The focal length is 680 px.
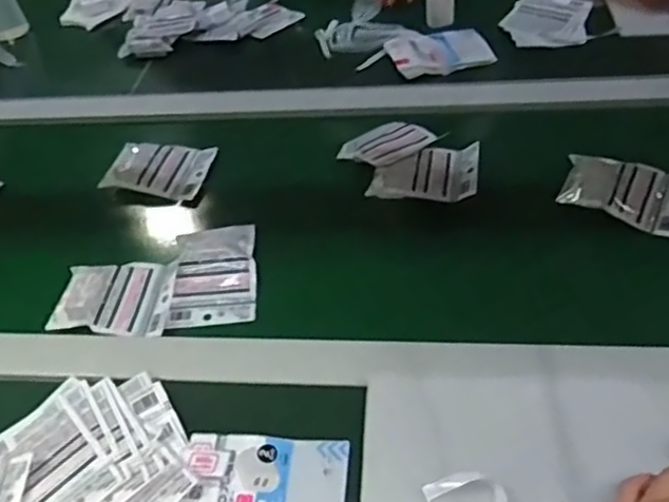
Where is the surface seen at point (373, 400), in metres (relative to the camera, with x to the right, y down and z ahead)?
(0.034, 0.130, 0.589)

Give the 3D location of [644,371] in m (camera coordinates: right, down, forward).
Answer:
(0.275, 0.107, 0.599)

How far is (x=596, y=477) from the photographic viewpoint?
0.59 meters

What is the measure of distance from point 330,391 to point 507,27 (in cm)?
68.1

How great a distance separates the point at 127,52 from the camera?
1.08 metres

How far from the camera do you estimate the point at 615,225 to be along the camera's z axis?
0.74m

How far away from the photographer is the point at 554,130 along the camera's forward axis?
93.9 cm

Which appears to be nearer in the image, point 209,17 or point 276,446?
point 276,446

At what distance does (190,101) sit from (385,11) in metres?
0.35

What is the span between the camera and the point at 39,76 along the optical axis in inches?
45.24

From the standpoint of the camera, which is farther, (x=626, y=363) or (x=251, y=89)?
(x=251, y=89)

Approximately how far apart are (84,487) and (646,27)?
98.7cm

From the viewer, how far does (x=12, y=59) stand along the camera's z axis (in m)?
1.14

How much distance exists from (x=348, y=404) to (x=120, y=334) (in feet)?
0.84

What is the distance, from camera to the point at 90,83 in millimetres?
1110

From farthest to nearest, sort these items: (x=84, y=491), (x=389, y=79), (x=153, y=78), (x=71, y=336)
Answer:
(x=153, y=78) > (x=389, y=79) > (x=71, y=336) > (x=84, y=491)

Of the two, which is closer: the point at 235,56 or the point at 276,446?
the point at 276,446

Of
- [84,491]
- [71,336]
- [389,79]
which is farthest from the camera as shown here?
[389,79]

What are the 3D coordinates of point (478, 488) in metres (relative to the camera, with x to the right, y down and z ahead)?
(0.112, 0.185, 0.525)

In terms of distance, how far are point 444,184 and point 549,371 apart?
0.27 metres

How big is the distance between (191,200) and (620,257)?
0.52 meters

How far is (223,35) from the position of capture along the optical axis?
1.08 meters

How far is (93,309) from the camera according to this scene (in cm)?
70.2
